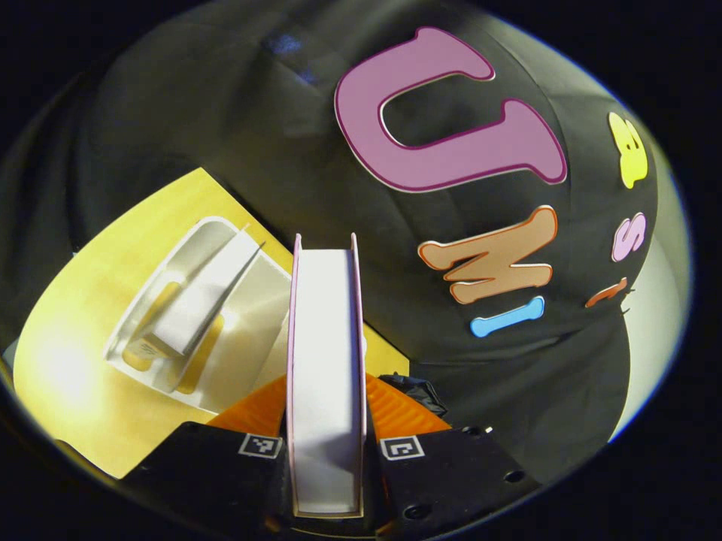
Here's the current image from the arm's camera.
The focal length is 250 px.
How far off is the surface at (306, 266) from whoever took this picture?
~13.0 cm
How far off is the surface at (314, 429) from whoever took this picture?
~8.3 cm
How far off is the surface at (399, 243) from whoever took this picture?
~47.9 cm
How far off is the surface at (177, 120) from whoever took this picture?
~23.4 cm
